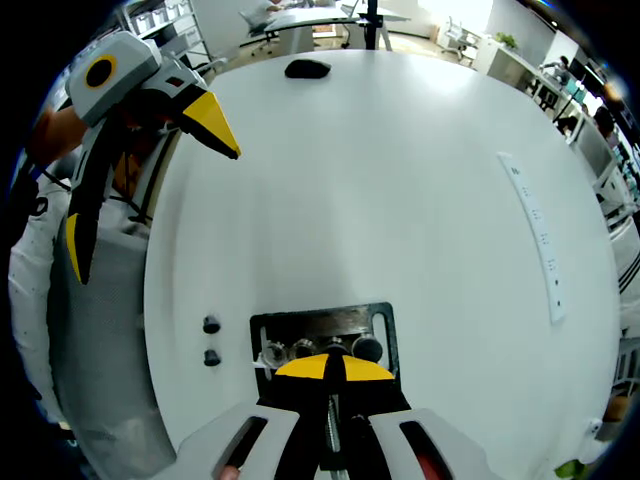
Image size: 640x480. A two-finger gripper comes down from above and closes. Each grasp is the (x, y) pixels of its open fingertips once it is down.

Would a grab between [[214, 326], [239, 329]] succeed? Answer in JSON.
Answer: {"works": false, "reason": "finger_hits_object"}

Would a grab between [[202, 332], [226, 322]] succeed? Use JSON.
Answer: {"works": true}

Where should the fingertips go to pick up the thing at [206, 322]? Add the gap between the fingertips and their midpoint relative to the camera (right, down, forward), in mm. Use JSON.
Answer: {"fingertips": [[201, 323], [227, 324]], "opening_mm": 34, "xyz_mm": [-122, 72, 189]}

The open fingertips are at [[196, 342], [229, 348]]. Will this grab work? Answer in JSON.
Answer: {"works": false, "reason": "slips"}

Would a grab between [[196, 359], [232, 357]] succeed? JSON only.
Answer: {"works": true}

